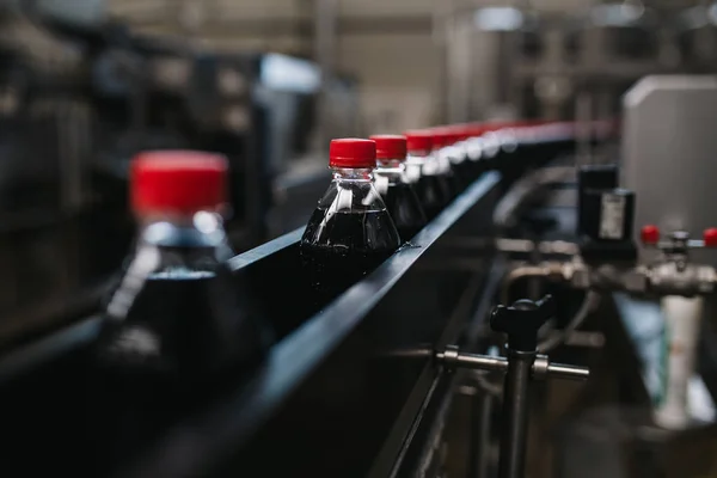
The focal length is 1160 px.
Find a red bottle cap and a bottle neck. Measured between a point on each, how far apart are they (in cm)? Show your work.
Red bottle cap: pixel (178, 182), depth ≈ 35.8 cm
Bottle neck: pixel (182, 228), depth ≈ 38.1 cm
Offset in the image plane ≈ 1.4 cm
Depth offset = 38.1 - 35.8 = 2.3 cm
Straight-line distance = √(offset in the image plane² + depth offset²) = √(1.4² + 2.3²) = 2.7 cm
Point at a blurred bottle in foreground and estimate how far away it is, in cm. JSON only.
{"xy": [171, 306], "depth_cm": 36.6}
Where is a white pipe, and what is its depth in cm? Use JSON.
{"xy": [678, 359], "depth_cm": 113.6}
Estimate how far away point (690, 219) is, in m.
1.051
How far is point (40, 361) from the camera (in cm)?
36.3
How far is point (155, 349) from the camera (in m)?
0.357
